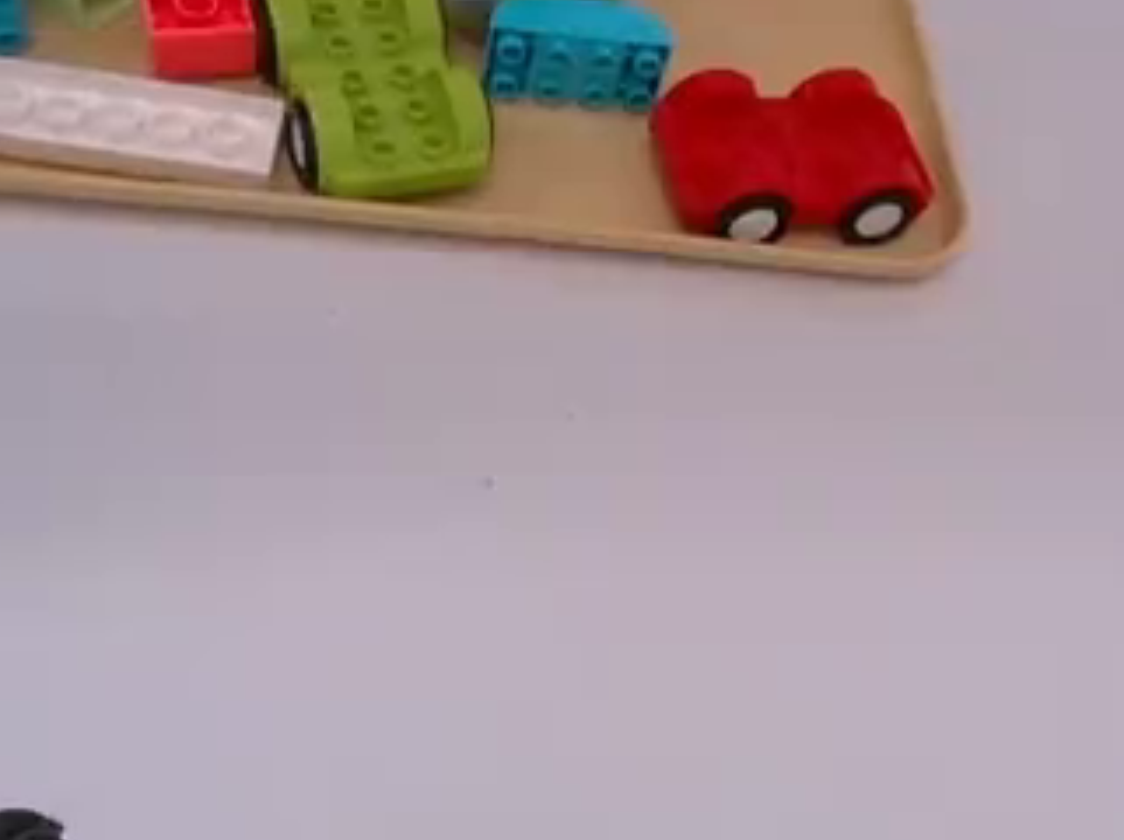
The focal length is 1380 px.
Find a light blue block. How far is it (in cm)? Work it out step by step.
Position in the image: (593, 50)
Opposite edges: (489, 43), (671, 58)
Size in the image = √((671 - 489)² + (58 - 43)²) = 183 px
True size ≈ 6.2 cm
Depth = focal length × true size / size in the image = 1380 × 6.2 / 183 = 46.8 cm
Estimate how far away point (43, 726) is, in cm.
32.7
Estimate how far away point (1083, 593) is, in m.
0.43
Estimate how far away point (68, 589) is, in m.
0.35
